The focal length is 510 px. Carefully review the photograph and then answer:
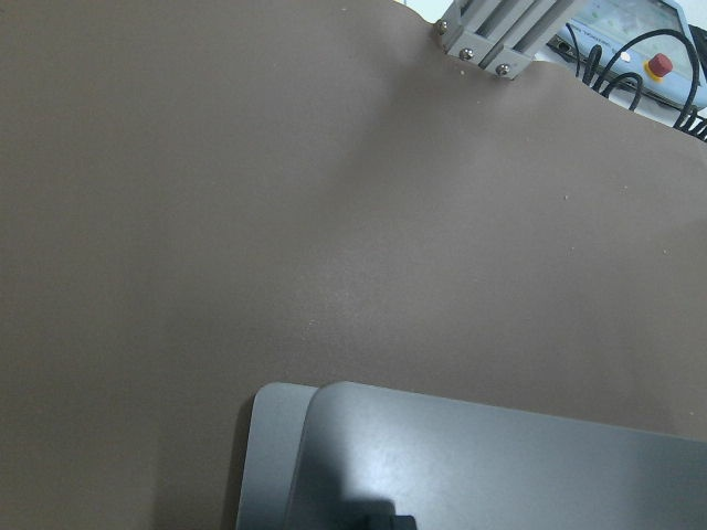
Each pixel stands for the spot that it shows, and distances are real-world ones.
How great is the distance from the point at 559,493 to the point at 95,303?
0.24 meters

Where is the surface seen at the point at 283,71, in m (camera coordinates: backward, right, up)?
(-0.301, -0.041, 0.115)

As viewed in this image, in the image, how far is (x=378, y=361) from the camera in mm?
255

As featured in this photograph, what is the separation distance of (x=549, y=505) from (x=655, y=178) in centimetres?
30.8

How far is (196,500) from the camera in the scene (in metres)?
0.20

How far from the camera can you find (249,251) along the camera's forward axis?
0.25 m

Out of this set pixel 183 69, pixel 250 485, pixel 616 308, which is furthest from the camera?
pixel 616 308

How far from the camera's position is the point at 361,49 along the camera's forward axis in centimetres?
33.8

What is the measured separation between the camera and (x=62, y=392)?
19.3 centimetres

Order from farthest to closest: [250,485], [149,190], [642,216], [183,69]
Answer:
[642,216]
[183,69]
[149,190]
[250,485]

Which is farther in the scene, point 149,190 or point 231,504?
point 149,190

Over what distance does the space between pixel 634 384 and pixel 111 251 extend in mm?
313

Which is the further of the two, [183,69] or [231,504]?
[183,69]

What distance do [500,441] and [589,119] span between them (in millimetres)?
293

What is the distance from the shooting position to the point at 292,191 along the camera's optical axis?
27.2cm

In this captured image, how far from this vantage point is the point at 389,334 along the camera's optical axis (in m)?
0.26

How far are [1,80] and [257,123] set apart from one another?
0.12 meters

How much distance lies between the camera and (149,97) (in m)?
0.26

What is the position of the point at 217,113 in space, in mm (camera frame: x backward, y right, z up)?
(-270, -72, 82)

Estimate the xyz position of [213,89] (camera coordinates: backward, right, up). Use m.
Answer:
(-0.275, -0.075, 0.095)

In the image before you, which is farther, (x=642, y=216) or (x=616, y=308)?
(x=642, y=216)

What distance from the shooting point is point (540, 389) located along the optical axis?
29.3 centimetres

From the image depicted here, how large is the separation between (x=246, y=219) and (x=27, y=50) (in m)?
0.13
